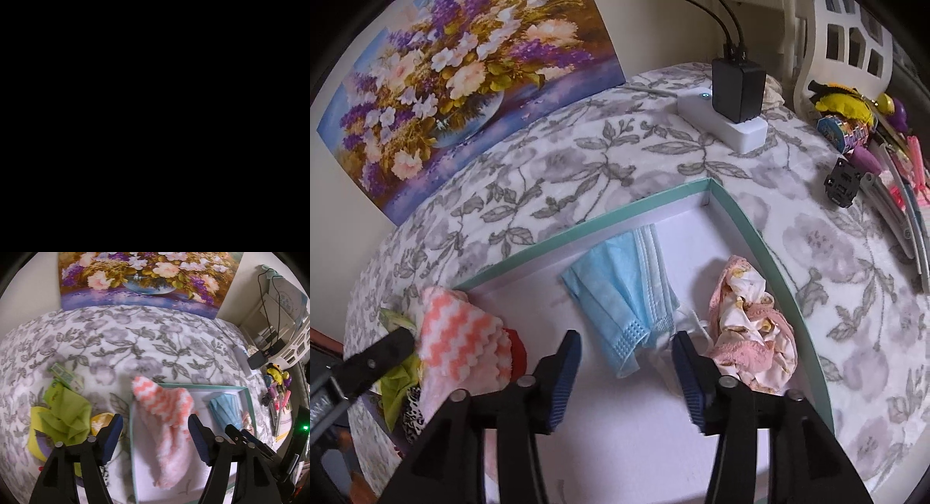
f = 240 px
Which is farther away in this picture, the black charger at (732, 105) or the spot at (765, 253)?
=> The farther one is the black charger at (732, 105).
Which is farther away in this picture, the crumpled pink floral cloth at (752, 329) or the blue face mask at (624, 295)?
=> The farther one is the blue face mask.
Which is farther away in this picture, the spot at (727, 366) or the sock at (461, 337)?
=> The farther one is the sock at (461, 337).
Which is farther away in this picture, the spot at (467, 238) or the spot at (529, 372)?
=> The farther one is the spot at (467, 238).
Which is farther away in this picture, the spot at (668, 376) or the spot at (685, 368)?
=> The farther one is the spot at (668, 376).
